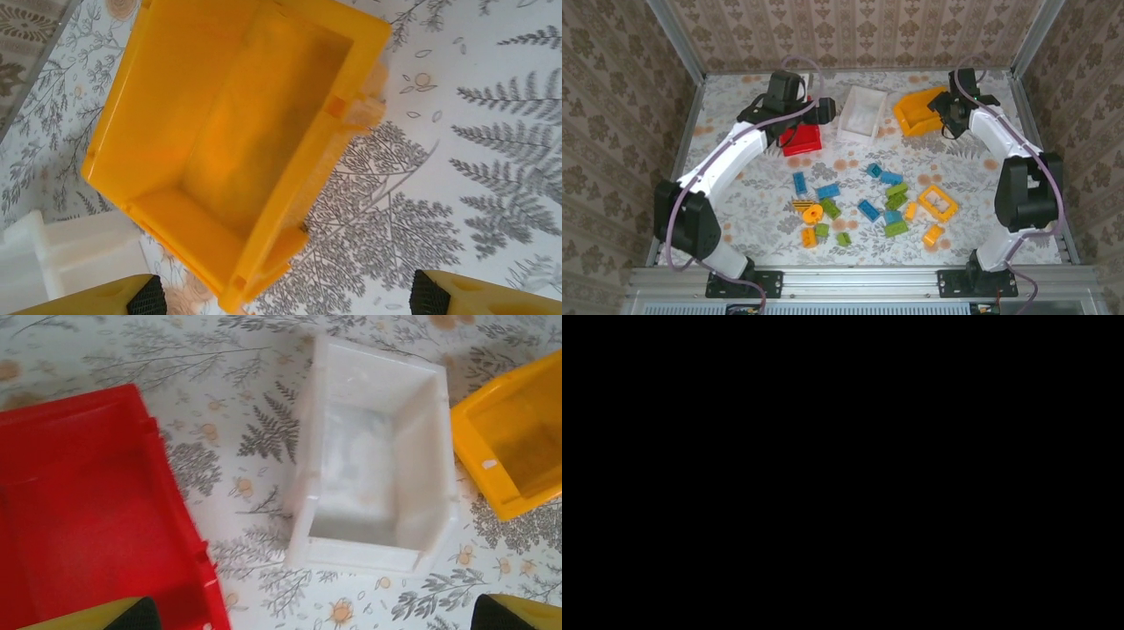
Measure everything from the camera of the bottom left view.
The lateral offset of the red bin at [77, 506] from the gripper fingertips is 6.9 inches left.
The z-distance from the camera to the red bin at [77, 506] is 10.8 inches.
